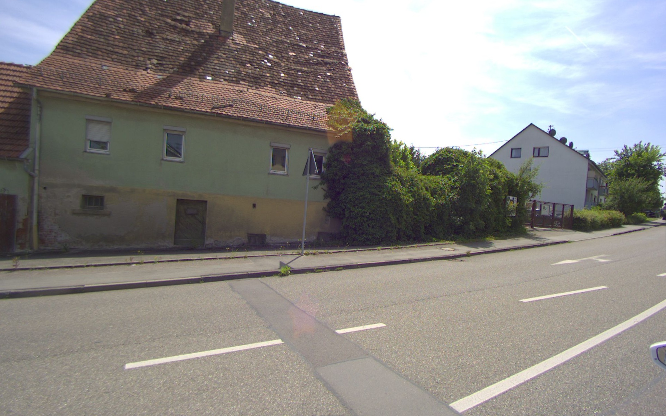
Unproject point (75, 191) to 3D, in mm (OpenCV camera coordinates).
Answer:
(-8711, -617, 11450)

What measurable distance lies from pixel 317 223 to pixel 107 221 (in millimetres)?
7569

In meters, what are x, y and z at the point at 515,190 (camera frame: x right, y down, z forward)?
(10.00, -1.07, 18.93)

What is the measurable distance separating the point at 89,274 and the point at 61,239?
619 centimetres

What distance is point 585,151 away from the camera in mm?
46606

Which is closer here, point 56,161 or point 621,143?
point 56,161

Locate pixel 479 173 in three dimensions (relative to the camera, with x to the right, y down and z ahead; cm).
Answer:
(653, -161, 1546)

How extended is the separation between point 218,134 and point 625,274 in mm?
13346

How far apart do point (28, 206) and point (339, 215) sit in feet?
34.7

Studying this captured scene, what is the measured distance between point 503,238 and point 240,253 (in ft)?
40.4

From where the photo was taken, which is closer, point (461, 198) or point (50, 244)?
point (50, 244)

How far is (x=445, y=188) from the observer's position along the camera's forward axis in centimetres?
1614

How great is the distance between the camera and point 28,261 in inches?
319

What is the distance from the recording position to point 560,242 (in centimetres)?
1648

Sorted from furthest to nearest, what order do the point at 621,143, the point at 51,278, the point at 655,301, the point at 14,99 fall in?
the point at 621,143, the point at 14,99, the point at 51,278, the point at 655,301

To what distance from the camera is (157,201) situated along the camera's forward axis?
12.3 m

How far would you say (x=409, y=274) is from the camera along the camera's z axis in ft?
27.5

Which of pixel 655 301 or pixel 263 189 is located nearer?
pixel 655 301

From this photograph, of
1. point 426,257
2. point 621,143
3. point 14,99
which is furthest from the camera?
point 621,143

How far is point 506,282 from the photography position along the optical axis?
757 cm

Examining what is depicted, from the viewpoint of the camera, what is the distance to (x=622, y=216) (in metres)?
34.6

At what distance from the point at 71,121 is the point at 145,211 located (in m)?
3.63

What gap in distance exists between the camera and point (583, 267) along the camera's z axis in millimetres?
9802
